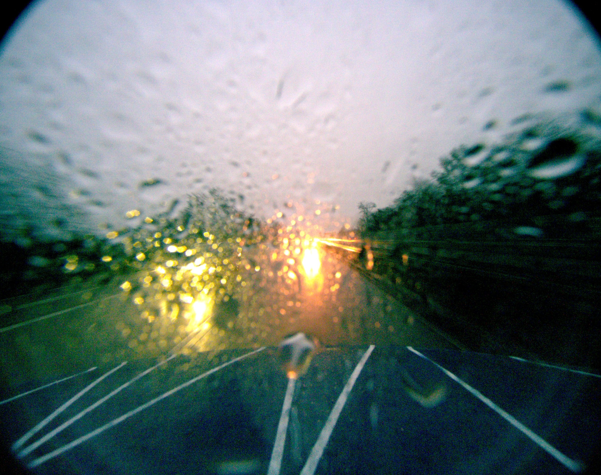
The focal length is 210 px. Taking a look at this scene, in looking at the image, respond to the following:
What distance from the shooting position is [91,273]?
1000cm

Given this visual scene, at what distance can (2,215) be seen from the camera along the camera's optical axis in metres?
10.7

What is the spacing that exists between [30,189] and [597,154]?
38142 mm

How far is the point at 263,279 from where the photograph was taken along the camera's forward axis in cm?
883

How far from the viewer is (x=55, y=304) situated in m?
6.14

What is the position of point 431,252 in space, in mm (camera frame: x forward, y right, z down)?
(5940, 3653, 346)

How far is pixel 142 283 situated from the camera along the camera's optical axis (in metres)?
8.99

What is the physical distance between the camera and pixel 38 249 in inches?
393

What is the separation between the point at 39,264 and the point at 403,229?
153 ft

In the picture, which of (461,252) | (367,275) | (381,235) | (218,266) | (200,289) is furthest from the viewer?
(381,235)

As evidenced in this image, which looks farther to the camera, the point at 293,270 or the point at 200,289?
the point at 293,270

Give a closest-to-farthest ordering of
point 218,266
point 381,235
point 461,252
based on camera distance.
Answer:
point 461,252, point 218,266, point 381,235

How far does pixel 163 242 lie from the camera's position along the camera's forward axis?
72.0 feet

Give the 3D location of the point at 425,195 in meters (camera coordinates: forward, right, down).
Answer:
(38.99, 22.86, -8.12)

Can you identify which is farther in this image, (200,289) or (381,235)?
(381,235)

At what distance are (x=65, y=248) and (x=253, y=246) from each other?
89.8 feet

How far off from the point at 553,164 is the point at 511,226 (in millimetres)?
6387

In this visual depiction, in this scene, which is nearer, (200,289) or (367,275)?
(200,289)

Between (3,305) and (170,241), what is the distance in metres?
17.7

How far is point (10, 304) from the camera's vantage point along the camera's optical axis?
20.9 feet

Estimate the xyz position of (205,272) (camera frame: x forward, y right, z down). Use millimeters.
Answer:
(8733, -3979, 1368)

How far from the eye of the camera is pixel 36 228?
10377 mm

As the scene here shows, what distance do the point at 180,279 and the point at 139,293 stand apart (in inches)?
63.7
